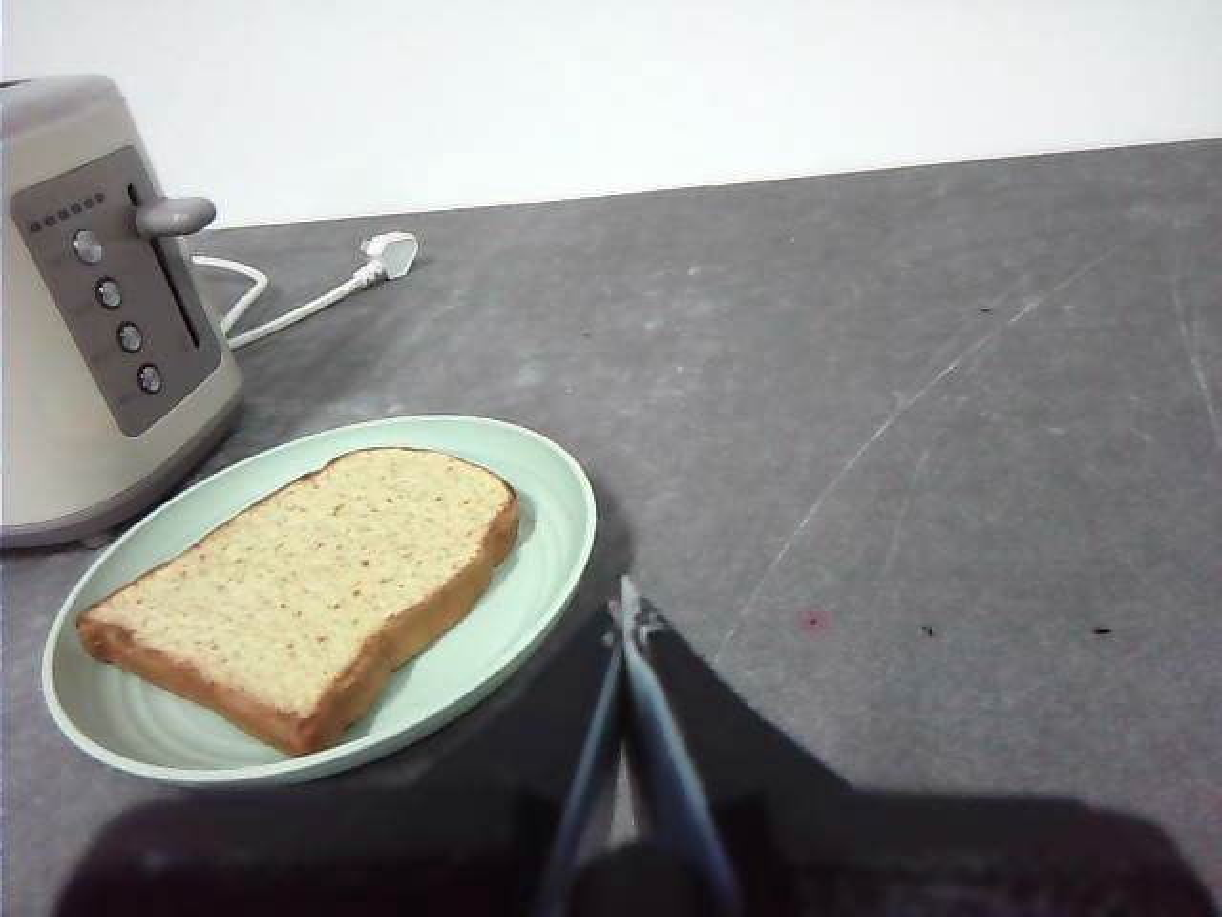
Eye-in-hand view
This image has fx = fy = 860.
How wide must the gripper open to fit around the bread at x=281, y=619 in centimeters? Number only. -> 13.5
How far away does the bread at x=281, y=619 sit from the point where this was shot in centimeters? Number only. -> 29.7
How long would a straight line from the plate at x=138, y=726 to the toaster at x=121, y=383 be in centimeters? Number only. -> 16.0
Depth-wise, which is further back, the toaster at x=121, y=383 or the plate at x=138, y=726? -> toaster
